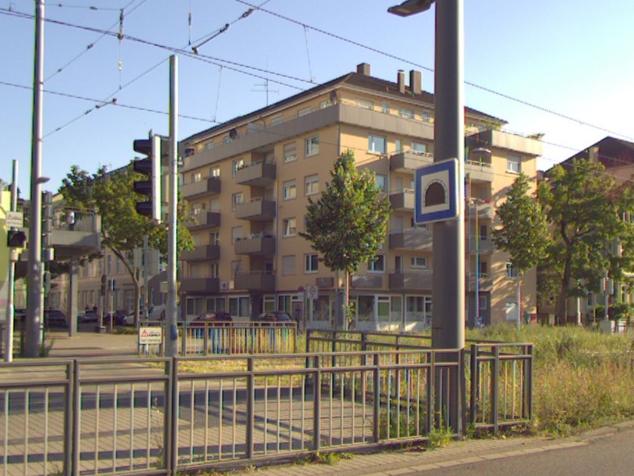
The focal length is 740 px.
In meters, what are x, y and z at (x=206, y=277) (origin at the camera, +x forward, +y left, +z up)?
(63.90, 9.55, -3.30)

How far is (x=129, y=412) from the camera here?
856 centimetres

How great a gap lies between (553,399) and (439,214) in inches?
122

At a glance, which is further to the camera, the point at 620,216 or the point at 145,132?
the point at 620,216

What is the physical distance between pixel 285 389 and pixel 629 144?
7845 centimetres

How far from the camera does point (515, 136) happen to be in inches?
2400

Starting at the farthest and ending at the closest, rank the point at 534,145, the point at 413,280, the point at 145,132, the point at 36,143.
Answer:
the point at 534,145 → the point at 413,280 → the point at 36,143 → the point at 145,132

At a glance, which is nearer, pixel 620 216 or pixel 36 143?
pixel 36 143

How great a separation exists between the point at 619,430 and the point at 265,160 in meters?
50.6

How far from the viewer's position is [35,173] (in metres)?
19.9

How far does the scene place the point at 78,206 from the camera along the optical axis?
43168mm

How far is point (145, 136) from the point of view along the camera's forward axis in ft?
32.8

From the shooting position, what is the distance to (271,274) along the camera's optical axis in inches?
2265

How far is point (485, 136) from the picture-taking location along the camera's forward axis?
2325 inches

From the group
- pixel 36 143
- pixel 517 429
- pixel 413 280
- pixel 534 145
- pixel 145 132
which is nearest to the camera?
pixel 517 429

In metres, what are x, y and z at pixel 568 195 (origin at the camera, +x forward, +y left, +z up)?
(63.50, -21.16, 3.37)

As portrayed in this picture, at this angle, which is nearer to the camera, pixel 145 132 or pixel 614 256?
pixel 145 132

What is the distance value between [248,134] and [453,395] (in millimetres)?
54125

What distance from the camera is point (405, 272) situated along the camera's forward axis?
53.1 metres

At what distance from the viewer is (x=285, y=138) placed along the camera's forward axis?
188ft

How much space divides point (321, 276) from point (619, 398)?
4296 centimetres

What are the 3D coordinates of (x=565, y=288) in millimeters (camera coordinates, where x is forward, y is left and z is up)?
(61790, -20526, -4072)

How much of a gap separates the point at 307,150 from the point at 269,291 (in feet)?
36.5
